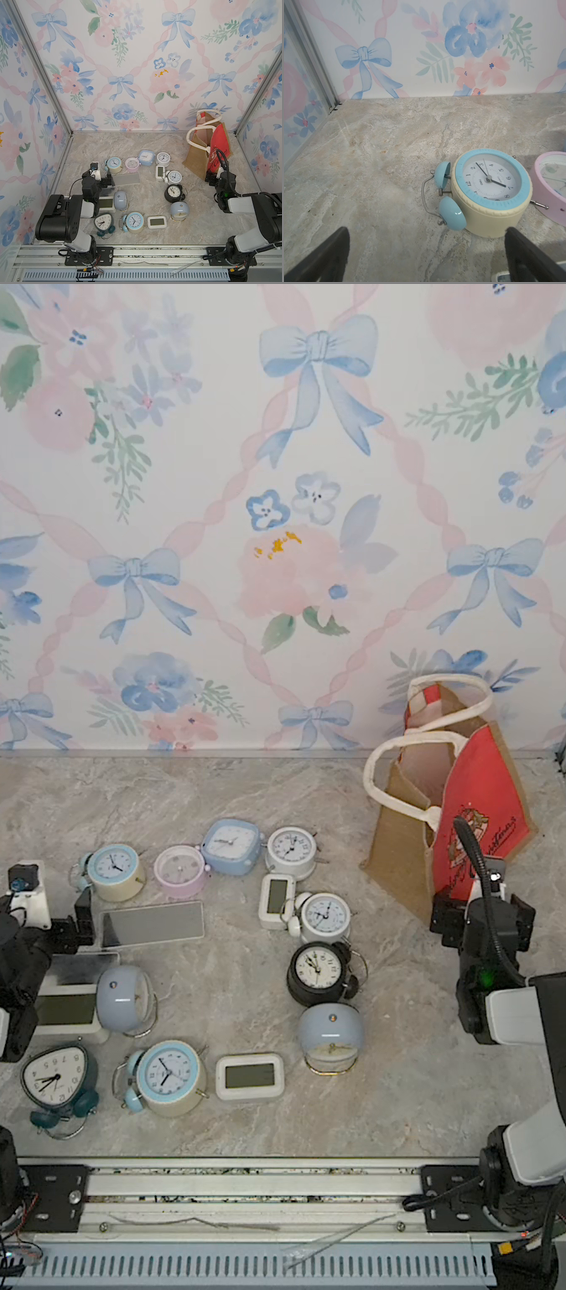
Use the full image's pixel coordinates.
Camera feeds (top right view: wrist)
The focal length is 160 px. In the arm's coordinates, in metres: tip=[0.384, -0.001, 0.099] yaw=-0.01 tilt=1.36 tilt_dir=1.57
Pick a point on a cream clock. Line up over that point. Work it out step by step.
Cream clock: pixel (490, 192)
Spot straight below the gripper: (435, 276)
Error right in the picture: about 0.060 m
Error up in the picture: about 0.054 m
Picture right, in the arm's axes = (cos(yaw), sin(yaw)) = (cos(-0.01), sin(-0.01)) = (1.000, -0.010)
Picture up, in the arm's axes = (-sin(yaw), cos(yaw)) = (0.010, 1.000)
Move = error right * picture right + error up * picture up = 0.060 * (1.000, -0.010) + 0.054 * (0.010, 1.000) = (0.061, 0.053) m
Target = tip + move = (0.384, -0.001) + (0.061, 0.053) = (0.445, 0.052) m
Distance to move = sqrt(0.061^2 + 0.053^2) = 0.081 m
Already lined up (within 0.02 m)? 0.081 >= 0.02, so no
